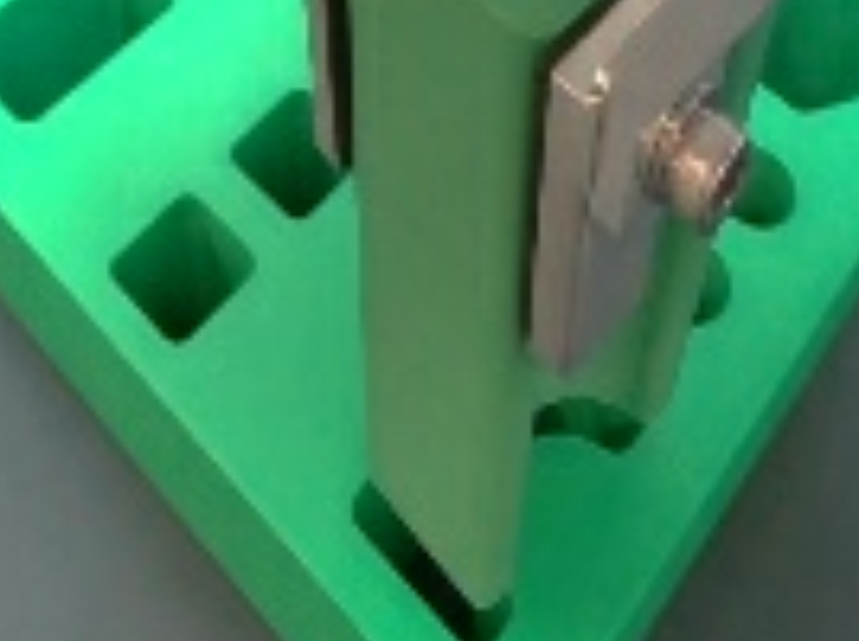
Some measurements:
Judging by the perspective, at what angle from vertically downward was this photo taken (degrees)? 39 degrees
